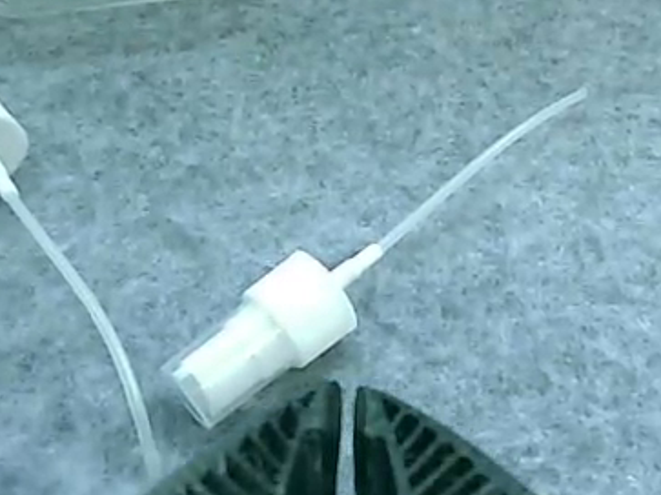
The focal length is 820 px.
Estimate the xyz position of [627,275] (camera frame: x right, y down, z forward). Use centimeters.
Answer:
(7.7, 0.7, 20.6)

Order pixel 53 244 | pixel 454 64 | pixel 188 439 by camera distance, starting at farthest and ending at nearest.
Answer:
pixel 454 64 → pixel 53 244 → pixel 188 439

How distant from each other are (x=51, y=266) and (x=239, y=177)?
53 mm

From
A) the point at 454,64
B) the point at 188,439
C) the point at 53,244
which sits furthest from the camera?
the point at 454,64

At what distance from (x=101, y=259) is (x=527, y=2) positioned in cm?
16.1

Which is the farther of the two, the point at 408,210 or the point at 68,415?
the point at 408,210

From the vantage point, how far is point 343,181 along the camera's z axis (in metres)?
0.228

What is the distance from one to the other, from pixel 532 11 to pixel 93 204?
5.99 inches

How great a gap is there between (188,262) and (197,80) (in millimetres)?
67

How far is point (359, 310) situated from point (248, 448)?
9.2cm

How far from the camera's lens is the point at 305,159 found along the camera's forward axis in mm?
233

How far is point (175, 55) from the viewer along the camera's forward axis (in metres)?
0.259

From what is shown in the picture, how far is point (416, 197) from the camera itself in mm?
224

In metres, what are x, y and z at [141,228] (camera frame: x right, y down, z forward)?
(-0.049, -0.005, 0.220)

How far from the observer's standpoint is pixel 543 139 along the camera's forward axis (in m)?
0.235

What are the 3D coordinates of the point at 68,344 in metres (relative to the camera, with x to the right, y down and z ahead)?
(-0.061, 0.023, 0.200)

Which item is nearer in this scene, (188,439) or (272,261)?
(188,439)

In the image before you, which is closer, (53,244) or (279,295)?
(279,295)

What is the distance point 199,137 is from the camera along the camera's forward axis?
23.8cm

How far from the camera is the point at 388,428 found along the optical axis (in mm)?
116

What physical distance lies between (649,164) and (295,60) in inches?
4.37

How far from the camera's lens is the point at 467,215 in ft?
0.721

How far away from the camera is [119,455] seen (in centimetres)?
18.4
